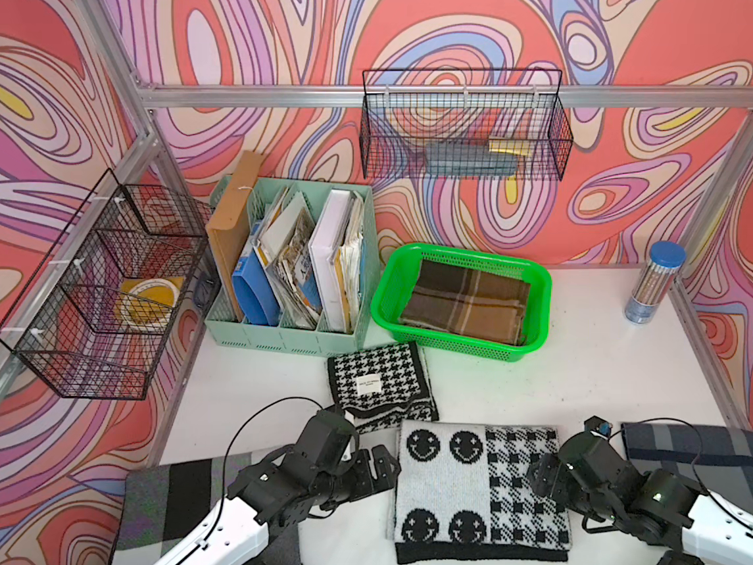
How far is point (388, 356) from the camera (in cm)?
100.1
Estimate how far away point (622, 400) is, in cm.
99.0
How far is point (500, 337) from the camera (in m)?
1.030
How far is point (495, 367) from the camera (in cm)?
103.4
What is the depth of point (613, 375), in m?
1.032
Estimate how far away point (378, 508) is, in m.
0.862
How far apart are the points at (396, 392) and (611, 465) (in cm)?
44.5
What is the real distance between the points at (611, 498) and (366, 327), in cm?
65.1
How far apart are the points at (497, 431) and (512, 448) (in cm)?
4.4
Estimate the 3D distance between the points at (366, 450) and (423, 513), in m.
0.171
